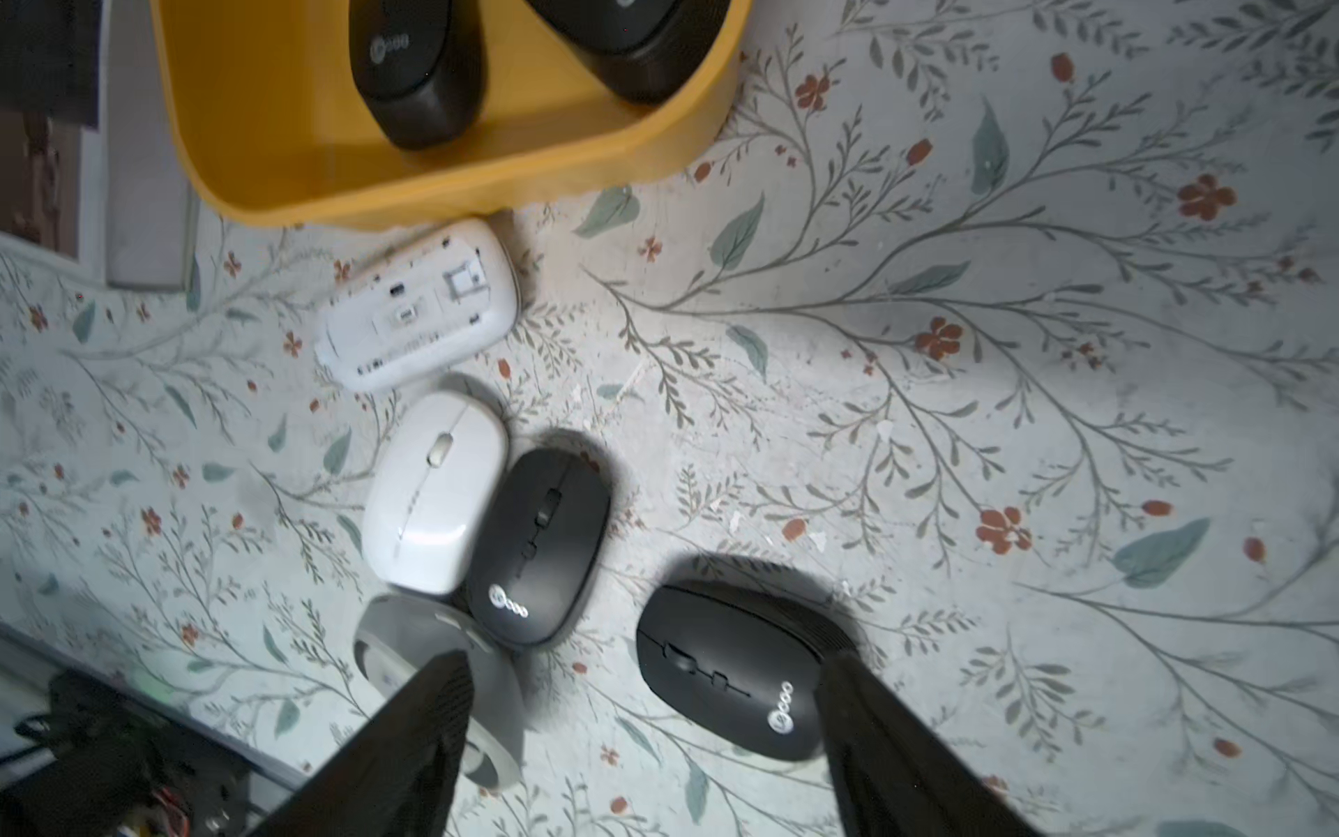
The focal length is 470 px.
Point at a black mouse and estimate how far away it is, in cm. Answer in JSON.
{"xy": [732, 649], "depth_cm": 19.7}
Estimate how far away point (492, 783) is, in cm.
22.5
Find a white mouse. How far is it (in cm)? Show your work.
Pixel: (439, 472)
Endpoints: (398, 586), (465, 397)
Size in the image = √((465 - 398)² + (586 - 397)²) = 201 px
True size ≈ 9.5 cm
Depth = focal length × true size / size in the image = 470 × 9.5 / 201 = 22.2 cm
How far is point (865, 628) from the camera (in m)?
0.208
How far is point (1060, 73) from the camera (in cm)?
17.1
